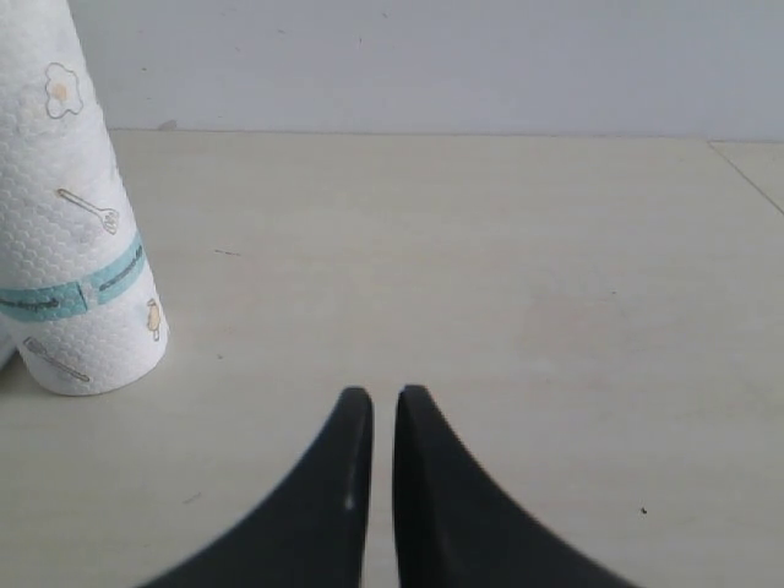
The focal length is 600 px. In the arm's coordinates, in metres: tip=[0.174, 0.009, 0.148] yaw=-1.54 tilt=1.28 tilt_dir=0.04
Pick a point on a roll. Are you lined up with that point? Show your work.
Roll: pixel (82, 317)
Going straight down, the gripper lands: below the image
Offset right in the image ≈ -0.162 m
Offset up in the image ≈ 0.166 m
Image right, in the arm's axes = (cos(yaw), sin(yaw)) = (cos(-1.54), sin(-1.54)) = (0.031, -1.000)
Image up, in the arm's axes = (-sin(yaw), cos(yaw)) = (1.000, 0.031)
Move = offset right * image right + offset up * image up = -0.162 * (0.031, -1.000) + 0.166 * (1.000, 0.031) = (0.161, 0.167) m
New position = tip + move = (0.174, 0.009) + (0.161, 0.167) = (0.335, 0.176) m
Length of the move = sqrt(0.161^2 + 0.167^2) = 0.232 m
Lined up (within 0.02 m)? 0.232 >= 0.02, so no
